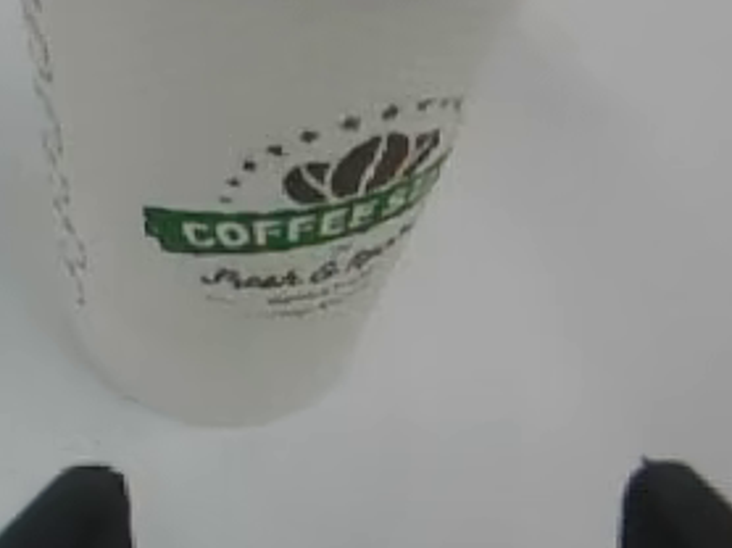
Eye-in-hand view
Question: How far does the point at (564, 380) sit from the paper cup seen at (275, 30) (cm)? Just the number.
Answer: 13.1

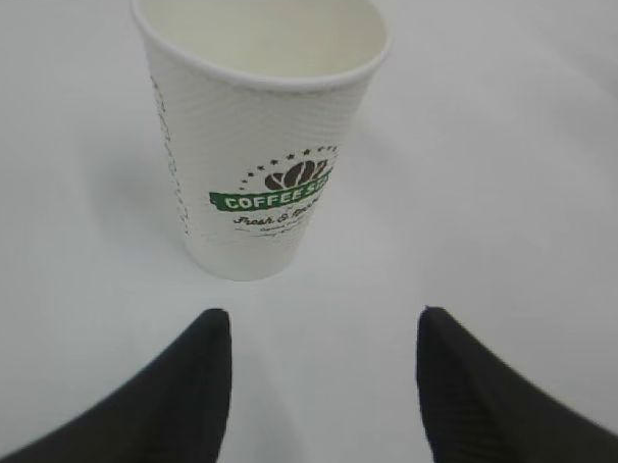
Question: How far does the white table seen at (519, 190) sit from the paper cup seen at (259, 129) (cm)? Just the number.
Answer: 22.4

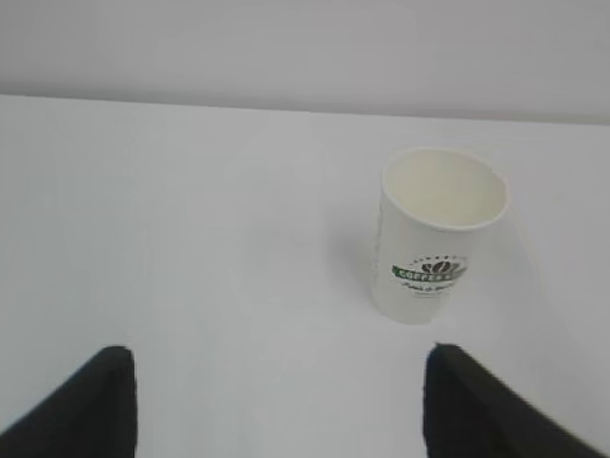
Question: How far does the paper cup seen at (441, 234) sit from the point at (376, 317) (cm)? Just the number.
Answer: 11.5

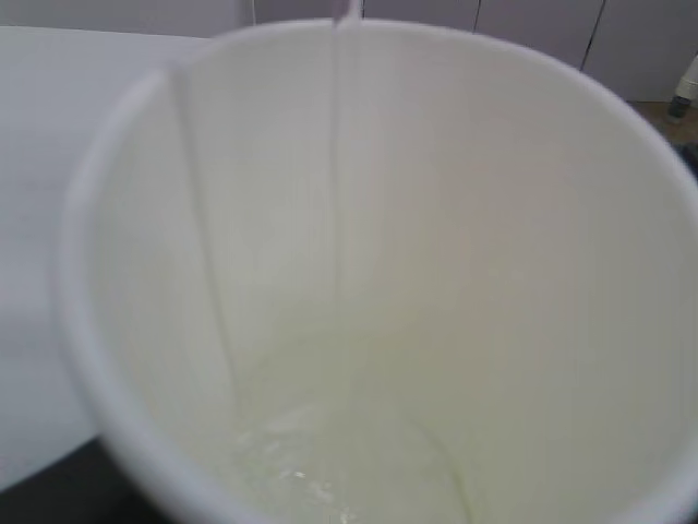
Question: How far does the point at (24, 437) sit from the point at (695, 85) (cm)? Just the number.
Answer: 203.5

